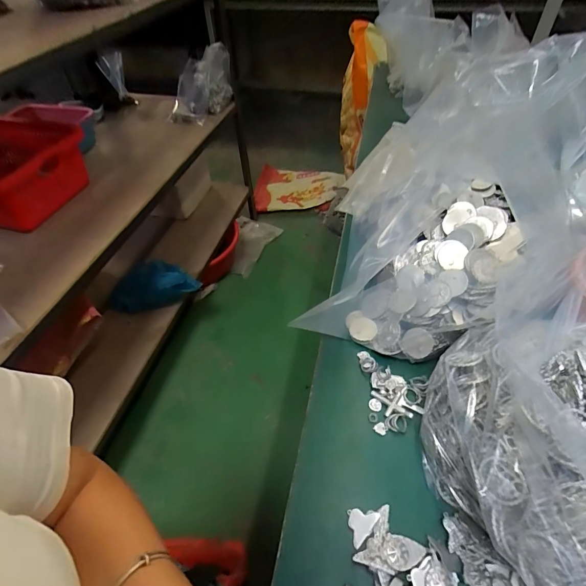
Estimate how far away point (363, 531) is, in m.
0.34
